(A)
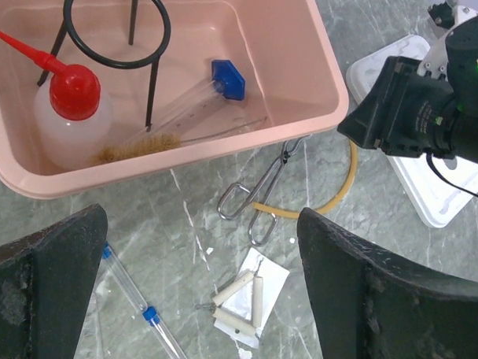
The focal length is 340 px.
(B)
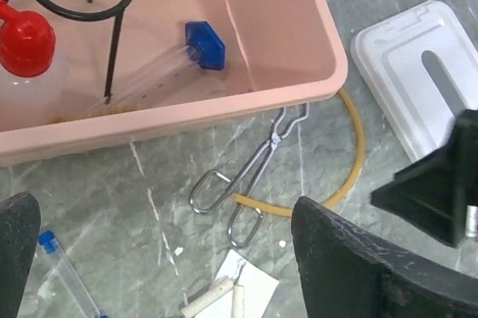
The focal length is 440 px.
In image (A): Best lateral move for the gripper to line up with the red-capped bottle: left.
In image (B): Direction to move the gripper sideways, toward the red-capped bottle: left.
